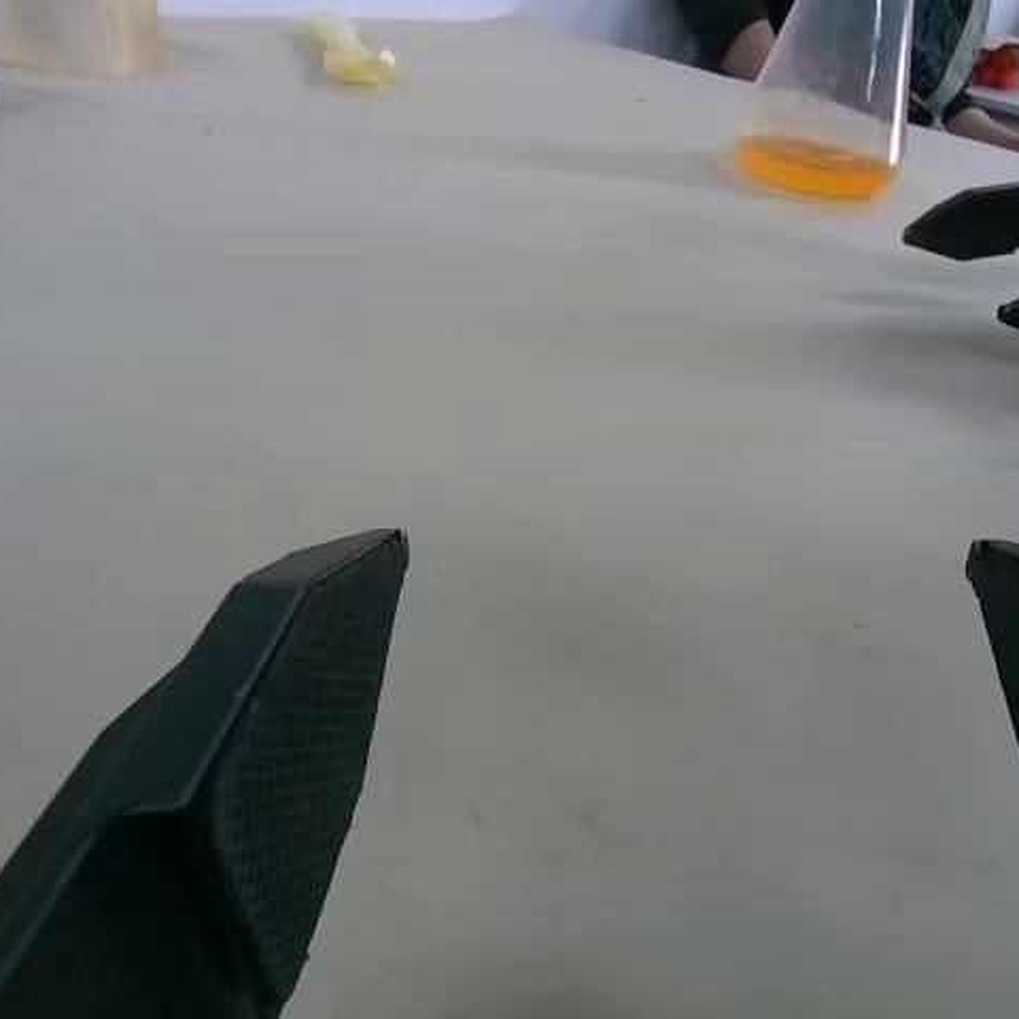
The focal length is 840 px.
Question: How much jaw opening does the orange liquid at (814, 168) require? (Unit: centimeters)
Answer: 2.8

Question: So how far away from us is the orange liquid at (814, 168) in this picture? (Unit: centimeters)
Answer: 46.6

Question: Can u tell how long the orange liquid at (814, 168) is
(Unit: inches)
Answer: 3.5

